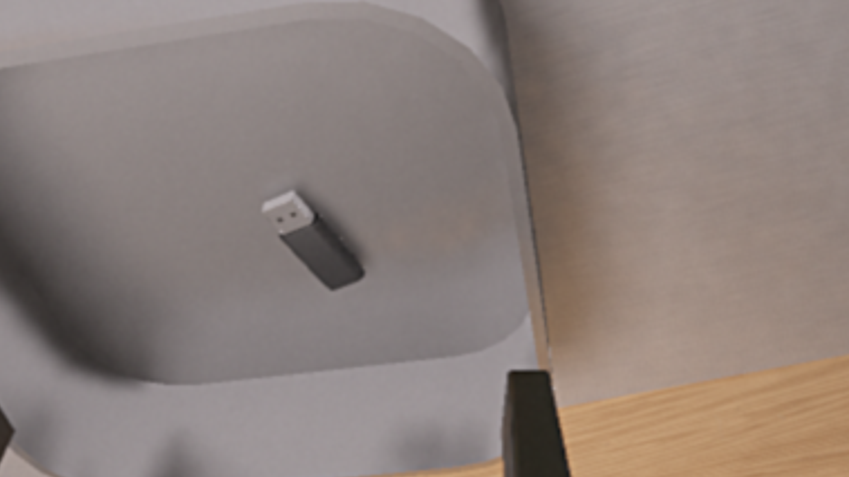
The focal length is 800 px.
> Which direction, left or right, aligns the end effector with the bin at pixel column 164, row 184?
Left for the bin at pixel column 164, row 184.
> Tell me which is closer to the gripper: the USB stick at pixel column 314, row 242 or the spot at column 245, row 361.
Should be the USB stick at pixel column 314, row 242.
> Report the distance the bin at pixel column 164, row 184 lies ahead of the fingertips along the gripper's heading.
Estimated 13.4 cm.
